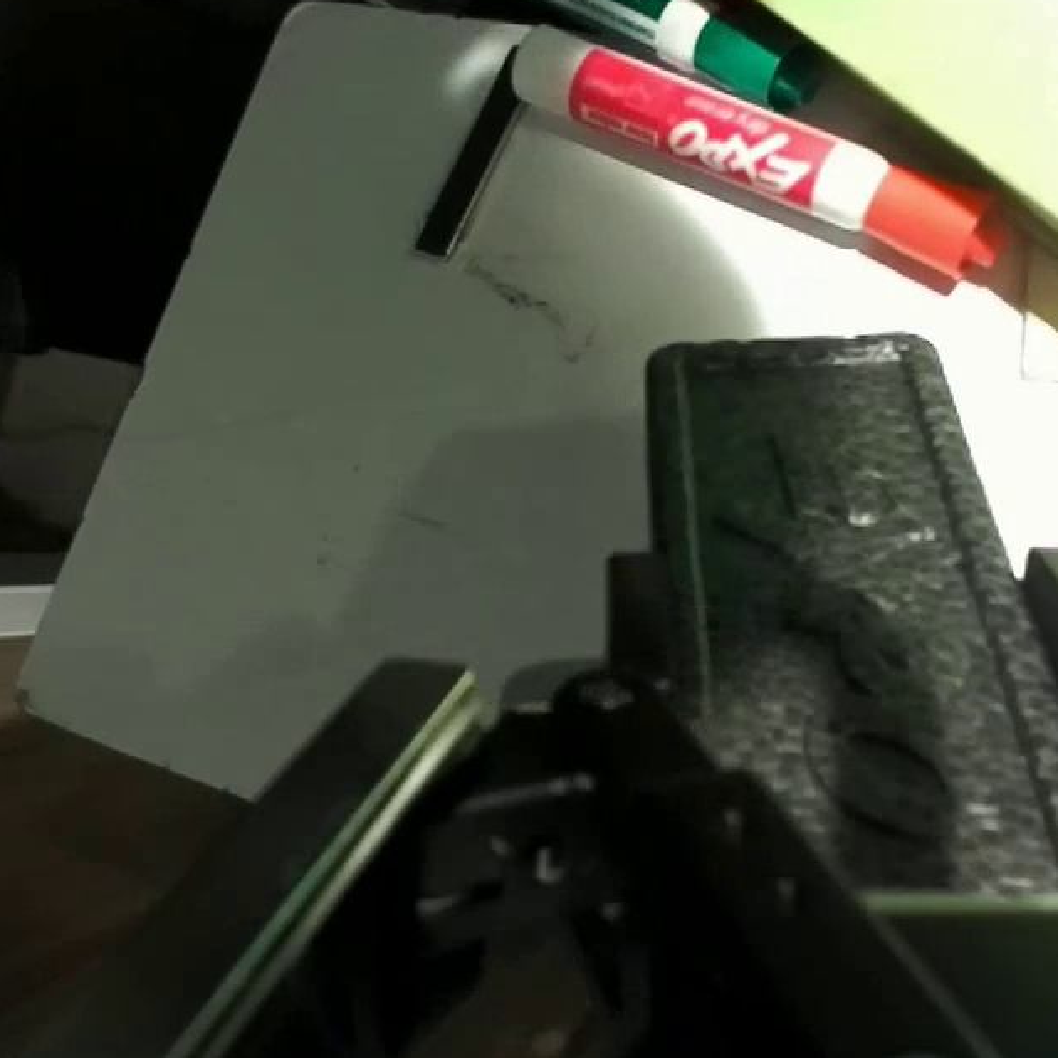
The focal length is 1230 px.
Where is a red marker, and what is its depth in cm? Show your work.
Location: (583, 83)
Edges: (514, 59), (1000, 248)
Span in pixels = √((1000 - 514)² + (248 - 59)²) = 521 px
Real span ≈ 12.0 cm
Distance = focal length · real span / span in pixels = 1230 · 12.0 / 521 = 28.3 cm
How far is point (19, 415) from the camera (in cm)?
137.2
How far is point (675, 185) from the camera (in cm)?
28.2
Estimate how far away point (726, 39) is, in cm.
27.1
